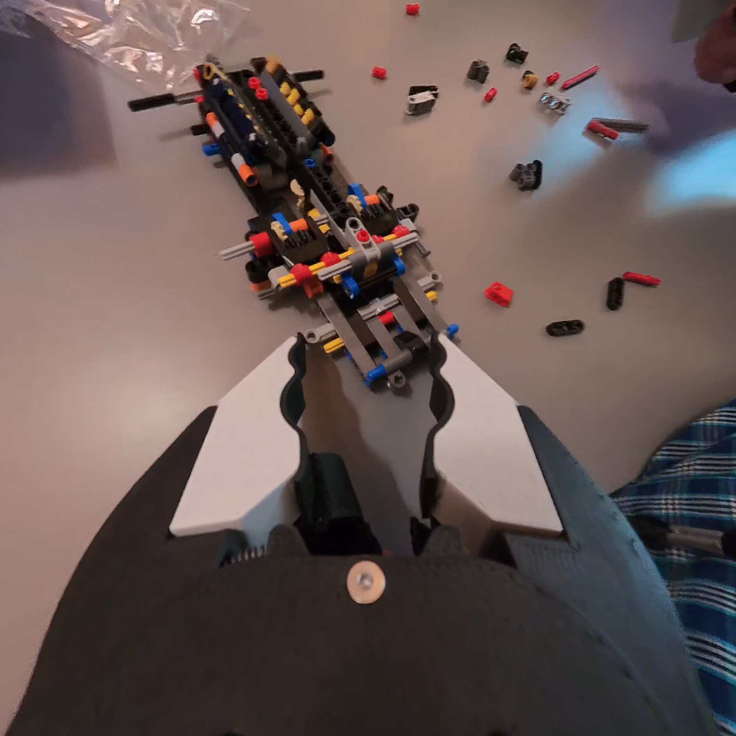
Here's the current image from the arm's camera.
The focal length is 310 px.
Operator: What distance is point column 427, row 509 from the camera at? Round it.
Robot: 8 centimetres
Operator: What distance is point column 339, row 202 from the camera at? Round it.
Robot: 15 centimetres
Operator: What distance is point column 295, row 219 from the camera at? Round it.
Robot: 16 centimetres
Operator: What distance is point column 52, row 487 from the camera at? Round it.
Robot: 13 centimetres
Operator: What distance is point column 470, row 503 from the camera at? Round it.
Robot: 6 centimetres
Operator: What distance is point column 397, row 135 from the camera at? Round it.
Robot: 21 centimetres
